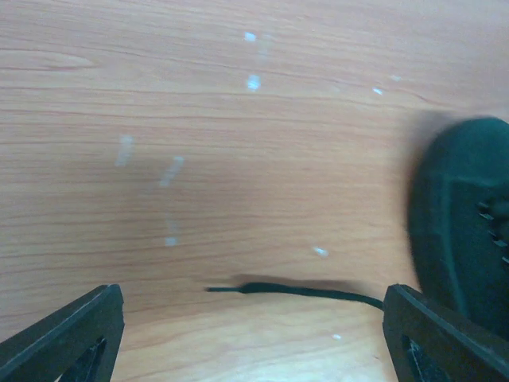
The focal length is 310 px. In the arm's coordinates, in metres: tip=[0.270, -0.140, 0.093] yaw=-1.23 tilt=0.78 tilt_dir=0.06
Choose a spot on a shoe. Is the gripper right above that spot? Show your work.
Shoe: pixel (458, 202)
Going straight down, the gripper lands at: (214, 298)
Error right in the picture ≈ 0.142 m
Error up in the picture ≈ 0.055 m
Picture right, in the arm's axes = (cos(yaw), sin(yaw)) = (cos(-1.23), sin(-1.23)) = (0.334, -0.942)
Picture up, in the arm's axes = (-sin(yaw), cos(yaw)) = (0.942, 0.334)
Move = error right × picture right + error up × picture up = 0.142 × (0.334, -0.942) + 0.055 × (0.942, 0.334) = (0.099, -0.115) m
New position = tip + move = (0.270, -0.140) + (0.099, -0.115) = (0.369, -0.255) m
Length of the move = √(0.099² + (-0.115)²) = 0.152 m
Lined up (within 0.02 m)? 0.152 ≥ 0.02, so no
